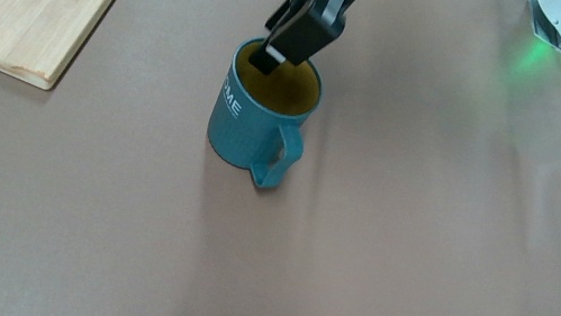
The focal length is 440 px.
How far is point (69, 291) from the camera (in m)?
0.322
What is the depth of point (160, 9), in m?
0.464
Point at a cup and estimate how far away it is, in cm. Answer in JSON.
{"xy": [261, 111], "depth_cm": 34.9}
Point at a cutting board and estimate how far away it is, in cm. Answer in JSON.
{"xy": [21, 5], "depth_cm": 38.0}
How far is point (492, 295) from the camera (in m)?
0.501
